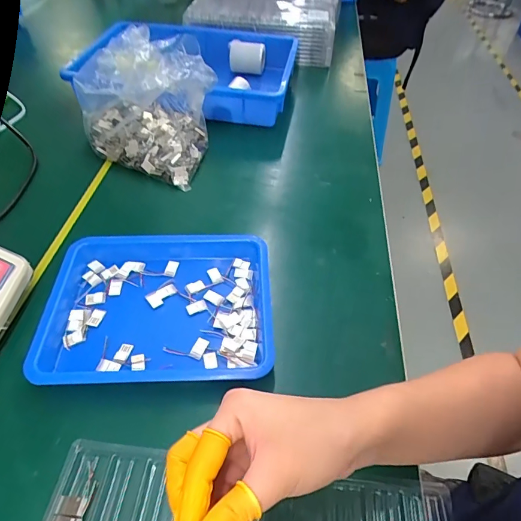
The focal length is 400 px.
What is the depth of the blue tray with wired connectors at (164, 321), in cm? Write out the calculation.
Opposite edges: (23, 360), (275, 354)
Actual size ~ 25.1 cm
Size in pixels = sqrt((275 - 23)**2 + (360 - 354)**2) = 252 px
Distance = focal length * actual size / size in pixels = 400 * 25.1 / 252 = 39.8 cm
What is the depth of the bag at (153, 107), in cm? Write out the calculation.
Opposite edges: (144, 24), (144, 172)
Actual size ~ 20.7 cm
Size in pixels = 172 - 24 = 148 px
Distance = focal length * actual size / size in pixels = 400 * 20.7 / 148 = 55.9 cm
